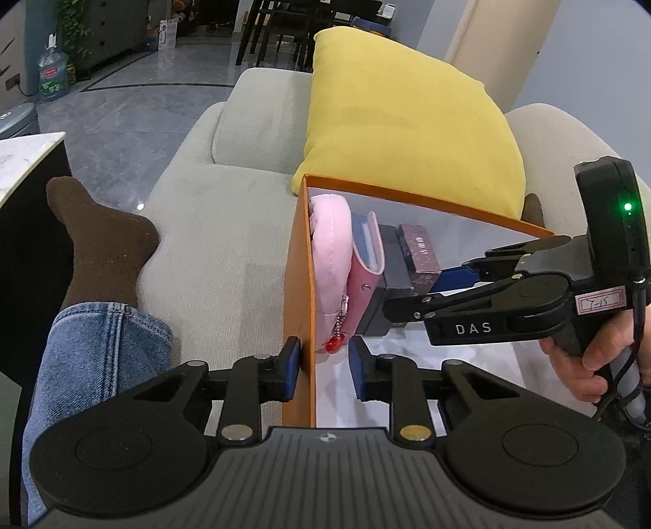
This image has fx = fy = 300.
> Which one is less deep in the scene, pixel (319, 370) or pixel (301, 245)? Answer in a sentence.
Pixel (301, 245) is closer to the camera.
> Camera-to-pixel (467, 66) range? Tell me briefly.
Somewhere near 143.0 centimetres.
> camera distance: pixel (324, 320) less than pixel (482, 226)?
Yep.
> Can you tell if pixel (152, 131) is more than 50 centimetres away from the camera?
Yep.
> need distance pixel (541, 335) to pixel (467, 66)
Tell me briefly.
Looks like 199.7 centimetres.
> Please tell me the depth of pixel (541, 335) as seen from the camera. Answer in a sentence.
I'd say 12.3 centimetres.
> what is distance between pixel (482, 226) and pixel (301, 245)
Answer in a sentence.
The distance is about 19.1 centimetres.
